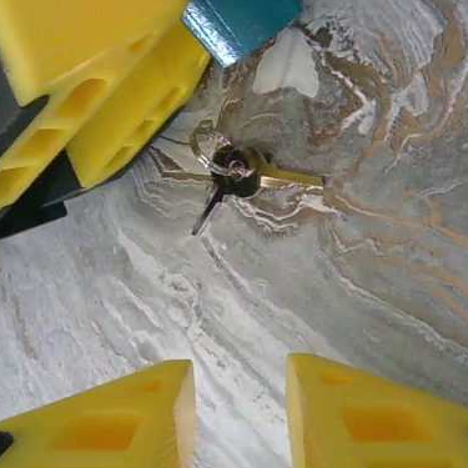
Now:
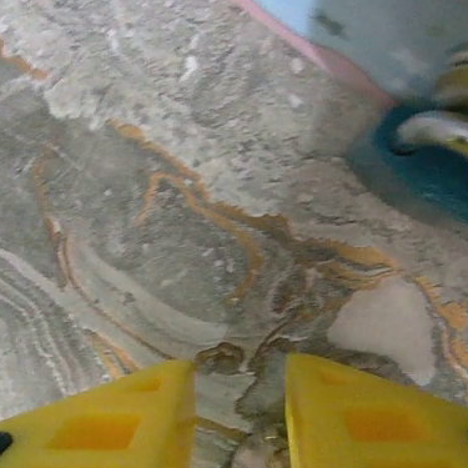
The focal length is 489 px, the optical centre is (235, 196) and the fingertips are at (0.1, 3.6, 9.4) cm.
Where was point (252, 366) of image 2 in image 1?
[217, 129]
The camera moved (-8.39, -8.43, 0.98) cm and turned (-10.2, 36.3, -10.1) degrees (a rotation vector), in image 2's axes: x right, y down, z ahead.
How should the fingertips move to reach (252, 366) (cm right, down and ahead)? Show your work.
Same point in image 1: (217, 129)
Lens distortion: small
Without the rotation = (217, 129) rotated by (10.2, -36.3, 10.1) degrees = (-134, -34)
Shift in y = -34 − 366 = -400 px
Pixels from centre = -34 − 196 = -230 px
Depth = (focal length × move down − pixels from centre × move ahead) ÷ shift = (489 × (-8.43) − (-230) × 0.98) ÷ (-400) = (-4122.27 − (-225.4)) ÷ (-400) = -3896.87 ÷ (-400) = 9.7 cm
Right of the camera = (x − centre x) × depth ÷ focal length = (252 − 235) × 9.7 ÷ 489 = 0.3 cm
Down from the camera = (y − centre y) × depth ÷ focal length = (366 − 196) × 9.7 ÷ 489 = 3.4 cm
From the fingertips = (right, down, depth) − fingertips = (0.3, 3.4, 9.7) − (0.1, 3.6, 9.4) = (0.2, -0.2, 0.3) cm
Between the fingers? yes
